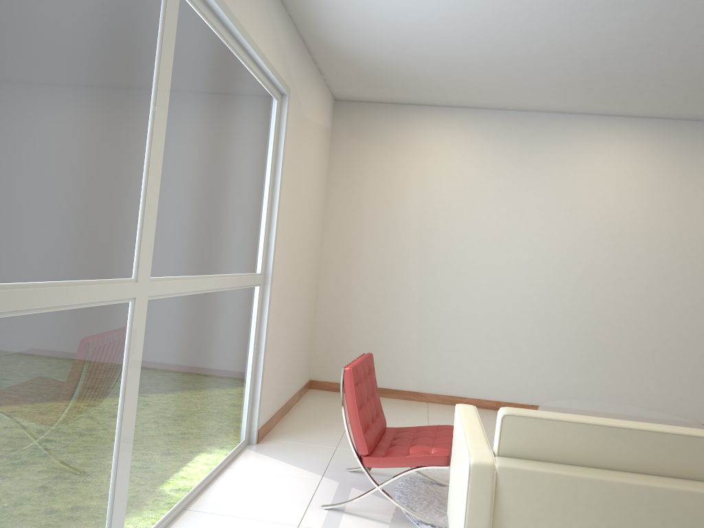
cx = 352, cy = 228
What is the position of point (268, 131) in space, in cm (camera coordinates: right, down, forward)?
(-61, -70, 443)

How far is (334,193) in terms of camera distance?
6.72 m

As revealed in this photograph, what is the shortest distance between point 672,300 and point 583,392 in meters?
1.31

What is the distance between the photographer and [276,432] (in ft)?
16.0

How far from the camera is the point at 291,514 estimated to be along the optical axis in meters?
3.37

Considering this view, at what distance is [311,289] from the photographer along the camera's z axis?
627 centimetres

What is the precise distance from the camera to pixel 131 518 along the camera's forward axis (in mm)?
2719

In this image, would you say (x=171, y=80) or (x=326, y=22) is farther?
(x=326, y=22)

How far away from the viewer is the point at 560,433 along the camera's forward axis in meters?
2.26

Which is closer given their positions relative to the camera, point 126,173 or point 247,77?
point 126,173

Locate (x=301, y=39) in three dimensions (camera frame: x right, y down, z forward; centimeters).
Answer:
(-41, -153, 494)

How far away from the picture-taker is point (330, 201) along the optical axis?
265 inches

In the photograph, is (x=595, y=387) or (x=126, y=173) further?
(x=595, y=387)

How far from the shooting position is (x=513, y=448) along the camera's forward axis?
2.30 meters

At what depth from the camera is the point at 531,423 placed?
227 cm

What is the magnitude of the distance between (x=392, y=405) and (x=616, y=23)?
13.2 ft

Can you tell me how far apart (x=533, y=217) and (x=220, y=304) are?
154 inches

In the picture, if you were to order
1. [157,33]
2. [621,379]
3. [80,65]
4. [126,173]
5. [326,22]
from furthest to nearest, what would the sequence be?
[621,379] > [326,22] > [157,33] > [126,173] > [80,65]

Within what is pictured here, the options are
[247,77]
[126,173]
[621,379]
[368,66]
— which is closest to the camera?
[126,173]

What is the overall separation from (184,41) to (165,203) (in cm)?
77

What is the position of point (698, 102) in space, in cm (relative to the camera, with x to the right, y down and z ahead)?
(325, -118, 572)

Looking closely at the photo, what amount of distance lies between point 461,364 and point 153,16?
195 inches

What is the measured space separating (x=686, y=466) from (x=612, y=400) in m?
4.37
